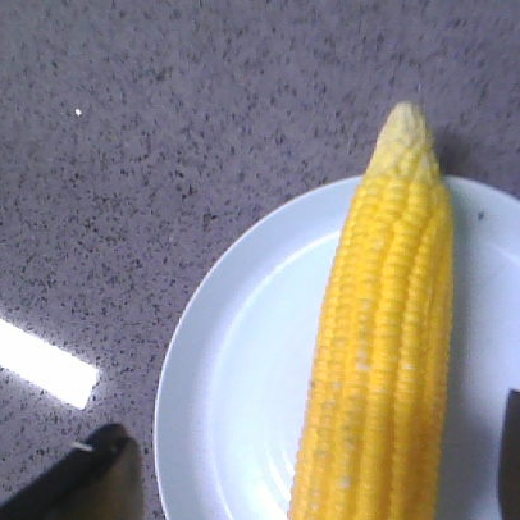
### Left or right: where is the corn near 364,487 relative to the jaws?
right

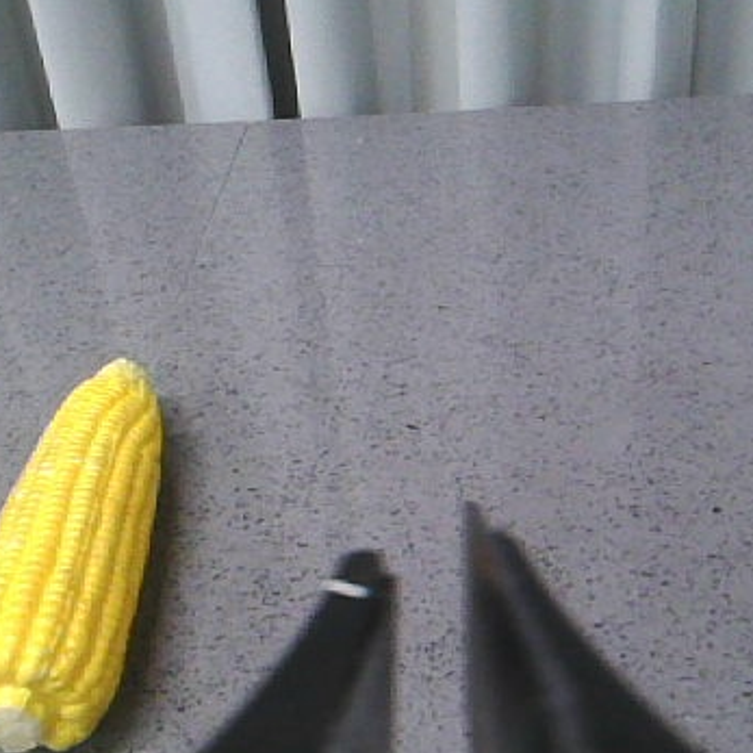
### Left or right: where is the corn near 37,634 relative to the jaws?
left

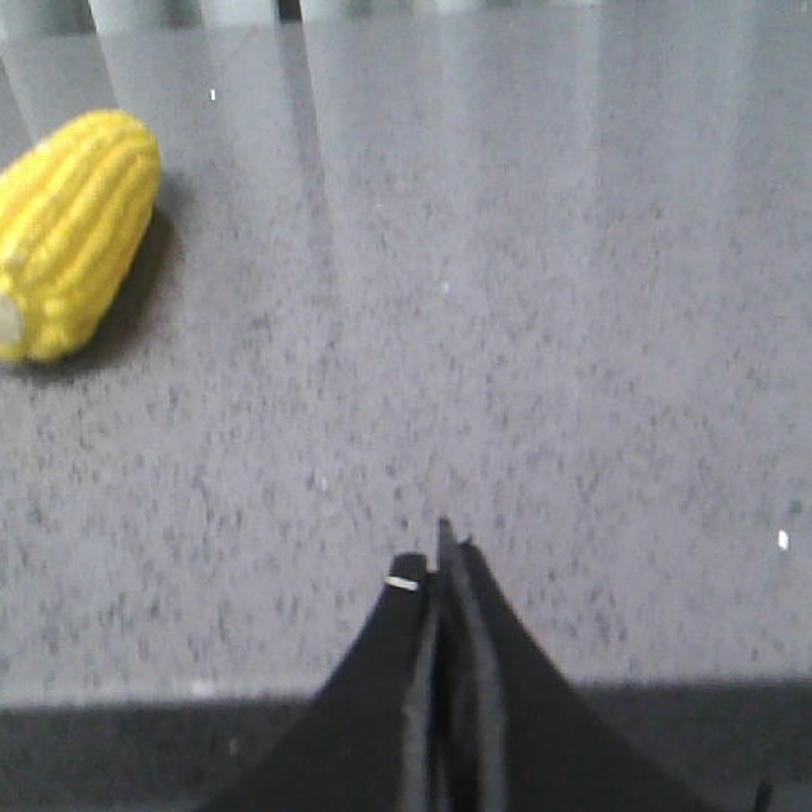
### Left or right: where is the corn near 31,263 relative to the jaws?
left

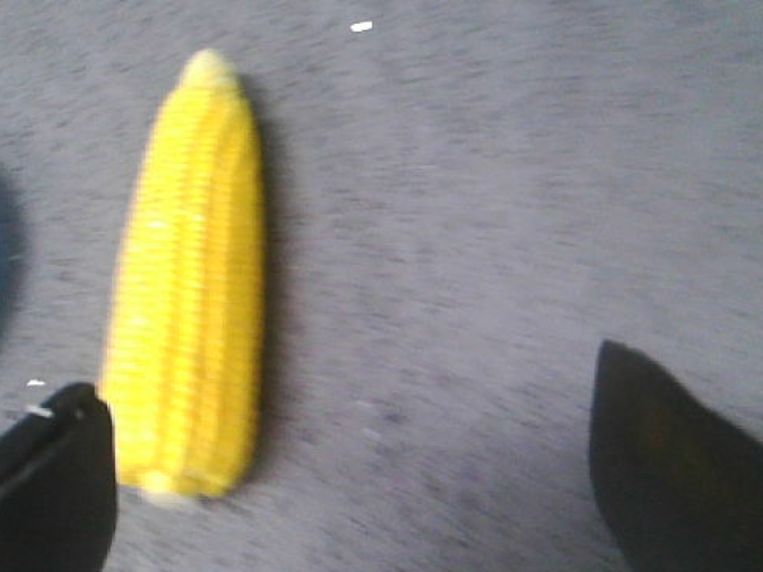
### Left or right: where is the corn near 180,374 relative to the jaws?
left

